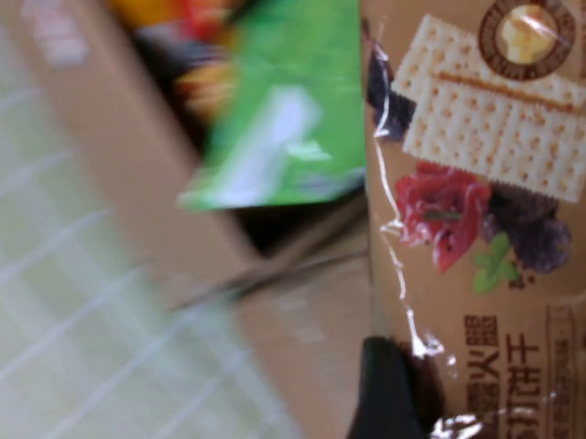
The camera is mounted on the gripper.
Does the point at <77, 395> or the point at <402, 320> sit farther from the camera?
The point at <77, 395>.
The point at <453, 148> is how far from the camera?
9.5 centimeters.
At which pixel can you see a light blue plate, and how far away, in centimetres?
Light blue plate not found.
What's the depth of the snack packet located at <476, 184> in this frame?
9.4 centimeters.
